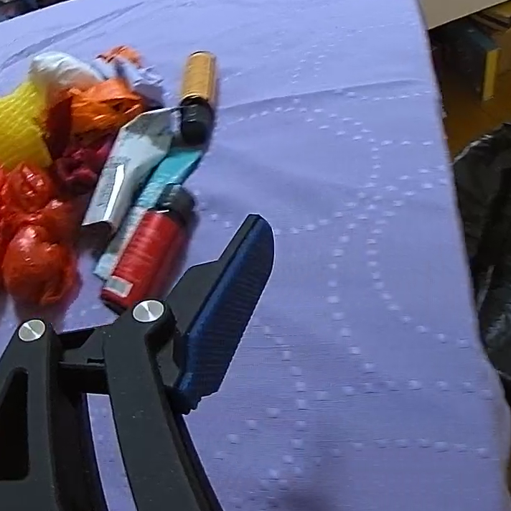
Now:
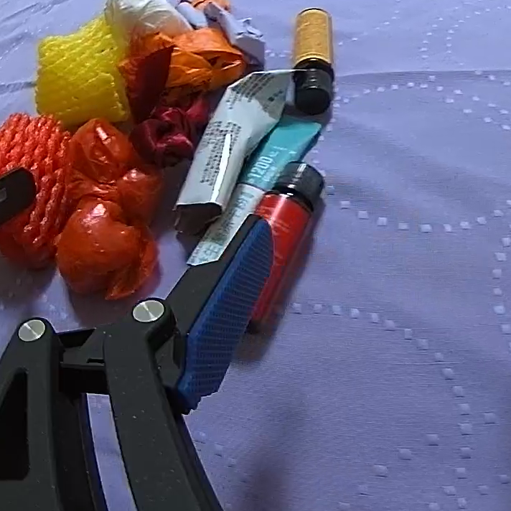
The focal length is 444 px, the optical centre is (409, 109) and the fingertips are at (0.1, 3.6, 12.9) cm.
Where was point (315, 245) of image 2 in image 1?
[189, 253]
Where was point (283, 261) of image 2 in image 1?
[157, 265]
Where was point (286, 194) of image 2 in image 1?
[162, 211]
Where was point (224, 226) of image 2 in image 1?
[120, 240]
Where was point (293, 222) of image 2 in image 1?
[165, 234]
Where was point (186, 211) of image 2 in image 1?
[94, 230]
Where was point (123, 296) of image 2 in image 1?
[54, 300]
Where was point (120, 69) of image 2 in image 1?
[40, 121]
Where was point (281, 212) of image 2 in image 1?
[156, 226]
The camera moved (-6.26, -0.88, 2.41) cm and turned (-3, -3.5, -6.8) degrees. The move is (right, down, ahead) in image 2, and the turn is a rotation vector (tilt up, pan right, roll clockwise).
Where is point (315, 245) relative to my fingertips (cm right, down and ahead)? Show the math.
In image 1: (189, 253)
Lens distortion: too large to triangulate
Depth ≈ 17.2 cm
Right of the camera ≈ -3.8 cm
Down from the camera ≈ 5.5 cm
From the fingertips = (right, down, depth) − fingertips = (-3.8, 5.5, 17.2) − (0.1, 3.6, 12.9) = (-3.9, 1.9, 4.3) cm
Would closing now pinch that exact spot? no
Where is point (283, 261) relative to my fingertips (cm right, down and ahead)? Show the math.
In image 1: (157, 265)
Lens distortion: too large to triangulate
Depth ≈ 15.2 cm
Right of the camera ≈ -4.7 cm
Down from the camera ≈ 5.6 cm
From the fingertips = (right, down, depth) − fingertips = (-4.7, 5.6, 15.2) − (0.1, 3.6, 12.9) = (-4.8, 2.0, 2.3) cm
Would closing now pinch that exact spot? no
